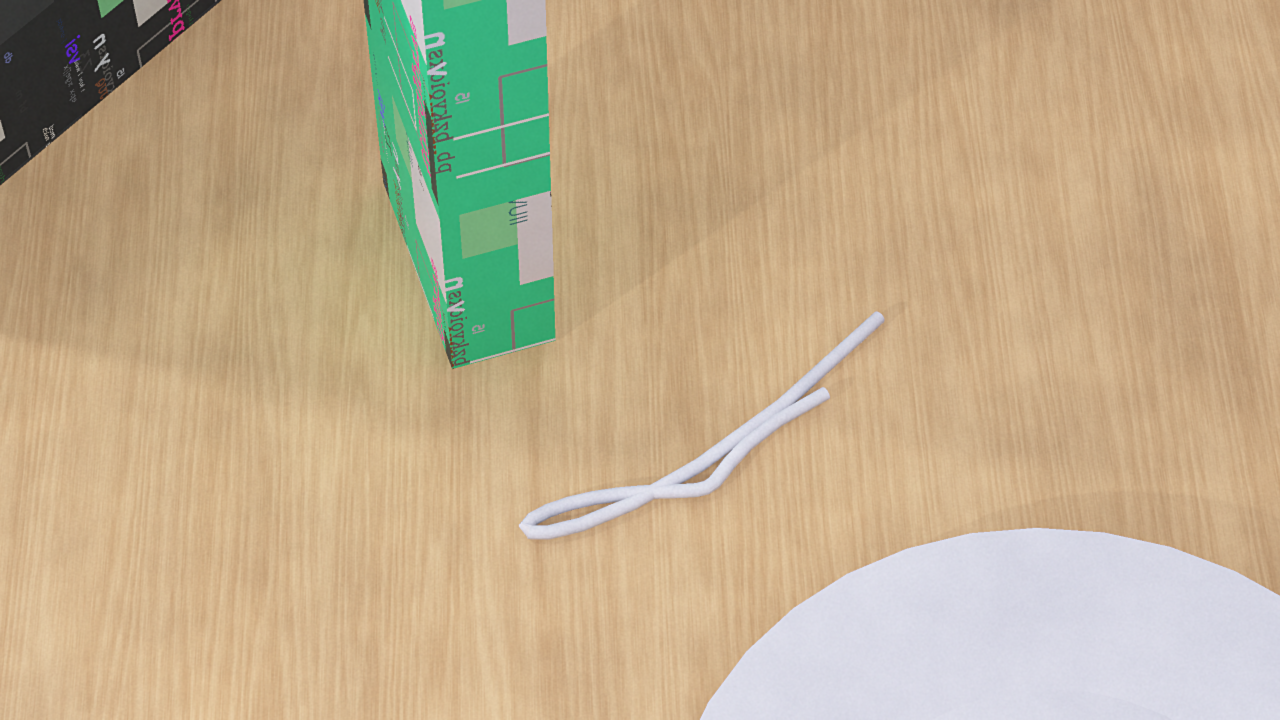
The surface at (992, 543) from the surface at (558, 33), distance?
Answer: 26.7 centimetres.
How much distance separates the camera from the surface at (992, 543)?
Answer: 89.7 centimetres.
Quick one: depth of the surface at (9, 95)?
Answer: 96.8 centimetres.
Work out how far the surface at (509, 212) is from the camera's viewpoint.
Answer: 89.0 centimetres.
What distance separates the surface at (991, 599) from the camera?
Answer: 88.8 centimetres.
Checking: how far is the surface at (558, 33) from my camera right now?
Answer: 103.5 centimetres.
